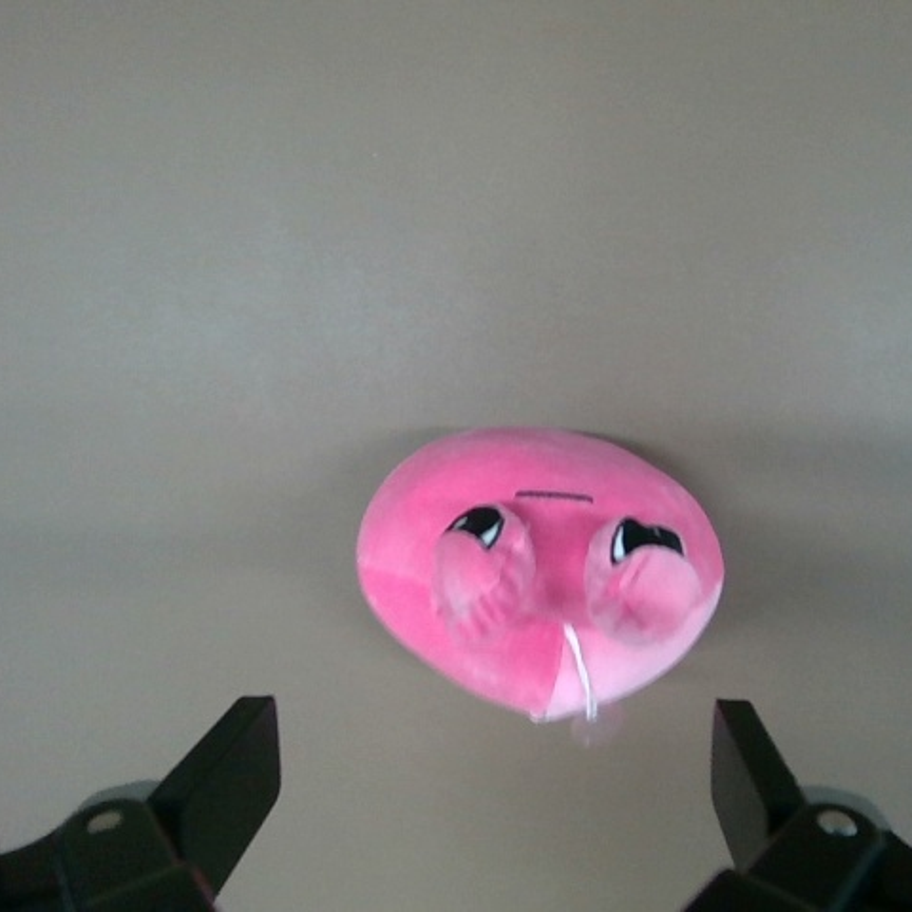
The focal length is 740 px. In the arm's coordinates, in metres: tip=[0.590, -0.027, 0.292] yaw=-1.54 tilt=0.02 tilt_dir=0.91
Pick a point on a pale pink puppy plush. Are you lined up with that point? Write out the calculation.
Pale pink puppy plush: pixel (546, 569)
Where the gripper would land: (519, 605)
Offset right in the picture ≈ 0.009 m
Offset up in the picture ≈ 0.007 m
Picture right, in the arm's axes = (cos(yaw), sin(yaw)) = (cos(-1.54), sin(-1.54)) = (0.031, -1.000)
Picture up, in the arm's axes = (-sin(yaw), cos(yaw)) = (1.000, 0.031)
Move = offset right × picture right + offset up × picture up = 0.009 × (0.031, -1.000) + 0.007 × (1.000, 0.031) = (0.007, -0.009) m
Target = tip + move = (0.590, -0.027) + (0.007, -0.009) = (0.597, -0.036) m
Distance to move = √(0.007² + (-0.009)²) = 0.011 m
Lined up (within 0.02 m)? 0.011 < 0.02, so yes
